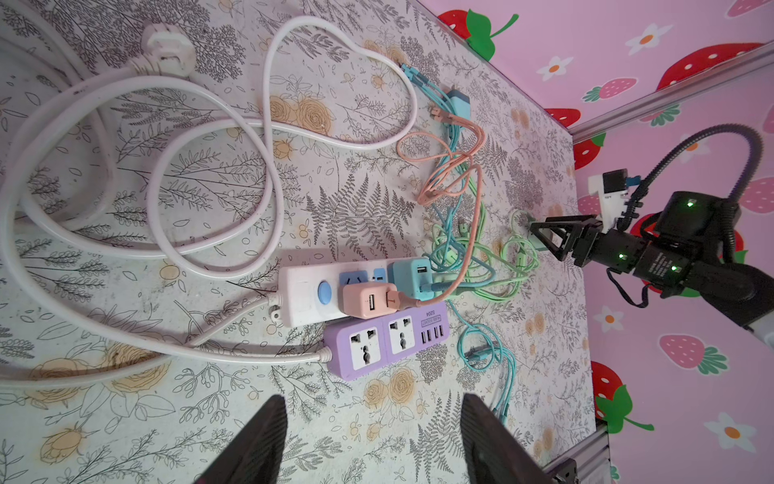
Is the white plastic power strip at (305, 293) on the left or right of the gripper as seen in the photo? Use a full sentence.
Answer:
The side of the gripper that the white plastic power strip at (305, 293) is on is the left.
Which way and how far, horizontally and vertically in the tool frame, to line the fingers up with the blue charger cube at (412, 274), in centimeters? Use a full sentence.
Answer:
To center the blue charger cube at (412, 274) on the tool axis, the gripper moves 3.9cm right and 4.9cm down.
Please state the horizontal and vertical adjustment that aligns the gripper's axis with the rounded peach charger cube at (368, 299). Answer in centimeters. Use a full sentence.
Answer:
To center the rounded peach charger cube at (368, 299) on the tool axis, the gripper moves 0.4cm left and 5.0cm down.
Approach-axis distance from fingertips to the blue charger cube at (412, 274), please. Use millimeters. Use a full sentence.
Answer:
To be level with the blue charger cube at (412, 274), the gripper must still advance 168mm.
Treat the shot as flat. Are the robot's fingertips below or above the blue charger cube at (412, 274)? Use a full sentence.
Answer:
The robot's fingertips appear below the blue charger cube at (412, 274) in the shot.
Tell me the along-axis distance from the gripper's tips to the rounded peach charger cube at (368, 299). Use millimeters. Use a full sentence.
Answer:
Counting only the direction the gripper points, the rounded peach charger cube at (368, 299) is ahead of the jaw tips by 131mm.
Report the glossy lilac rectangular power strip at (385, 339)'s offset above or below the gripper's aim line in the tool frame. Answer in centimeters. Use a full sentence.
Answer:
The up/down offset of the glossy lilac rectangular power strip at (385, 339) from the tool axis, in the end effector's frame, is 12.1cm down.
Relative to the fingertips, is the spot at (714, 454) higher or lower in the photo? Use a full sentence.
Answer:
The spot at (714, 454) is lower in the photo.
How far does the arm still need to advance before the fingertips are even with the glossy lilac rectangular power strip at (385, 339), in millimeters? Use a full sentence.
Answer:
Measured along the approach axis, the fingertips are short of the glossy lilac rectangular power strip at (385, 339) by 162mm.
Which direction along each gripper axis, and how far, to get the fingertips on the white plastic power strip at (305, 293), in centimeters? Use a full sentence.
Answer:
The fingertips will meet the white plastic power strip at (305, 293) after a gripper-frame move of 6.1cm left, 5.4cm down and 14.6cm forward.
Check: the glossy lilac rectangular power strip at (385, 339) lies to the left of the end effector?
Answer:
no
